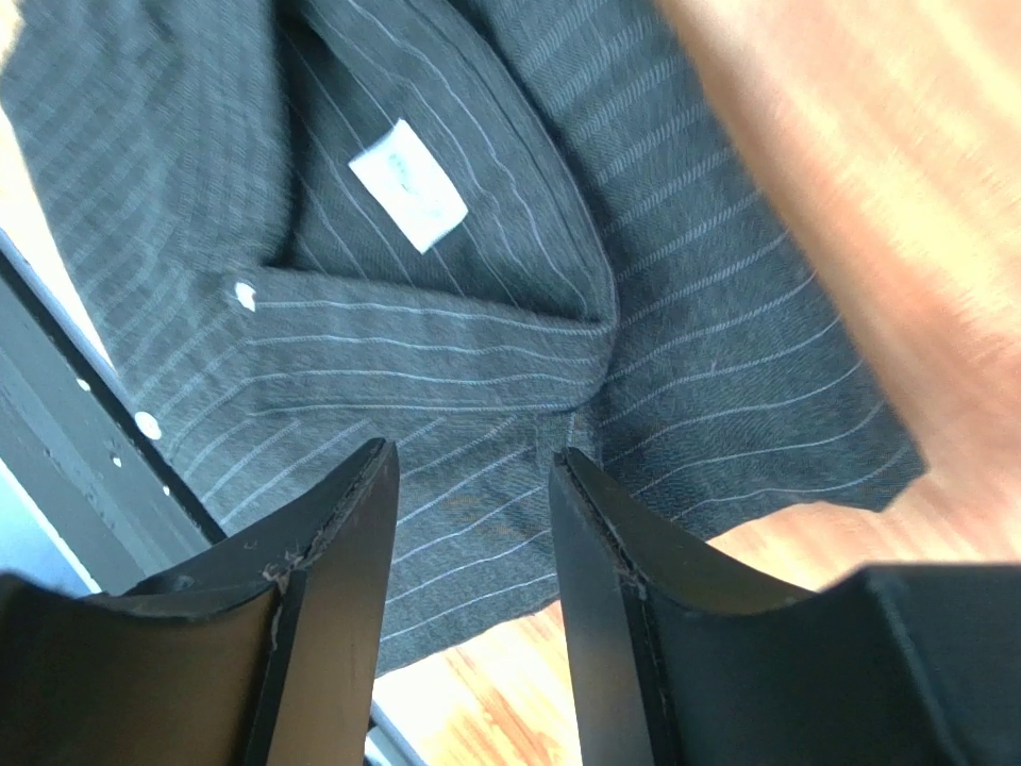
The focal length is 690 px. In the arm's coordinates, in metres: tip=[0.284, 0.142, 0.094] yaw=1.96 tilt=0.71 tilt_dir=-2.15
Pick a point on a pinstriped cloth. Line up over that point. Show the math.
Pinstriped cloth: pixel (606, 326)
Spot straight below the gripper: (542, 398)
Gap right in the picture: about 0.018 m
Gap up in the picture: about 0.023 m
Picture right, in the arm's axes = (cos(yaw), sin(yaw)) = (cos(1.96), sin(1.96)) = (-0.379, 0.925)
Picture up, in the arm's axes = (-sin(yaw), cos(yaw)) = (-0.925, -0.379)
Move = gap right * picture right + gap up * picture up = 0.018 * (-0.379, 0.925) + 0.023 * (-0.925, -0.379) = (-0.028, 0.008) m
New position = tip + move = (0.284, 0.142) + (-0.028, 0.008) = (0.256, 0.150) m
Distance to move = sqrt((-0.028)^2 + 0.008^2) = 0.029 m
Lined up before the move (within 0.02 m)? 0.029 >= 0.02, so no
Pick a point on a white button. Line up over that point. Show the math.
White button: pixel (148, 423)
Spot straight below the gripper: (542, 398)
Gap right in the picture: about -0.162 m
Gap up in the picture: about -0.034 m
Picture right, in the arm's axes = (cos(yaw), sin(yaw)) = (cos(1.96), sin(1.96)) = (-0.379, 0.925)
Picture up, in the arm's axes = (-sin(yaw), cos(yaw)) = (-0.925, -0.379)
Move = gap right * picture right + gap up * picture up = -0.162 * (-0.379, 0.925) + (-0.034) * (-0.925, -0.379) = (0.093, -0.137) m
New position = tip + move = (0.284, 0.142) + (0.093, -0.137) = (0.377, 0.005) m
Distance to move = sqrt(0.093^2 + (-0.137)^2) = 0.166 m
Lined up before the move (within 0.02 m)? 0.166 >= 0.02, so no
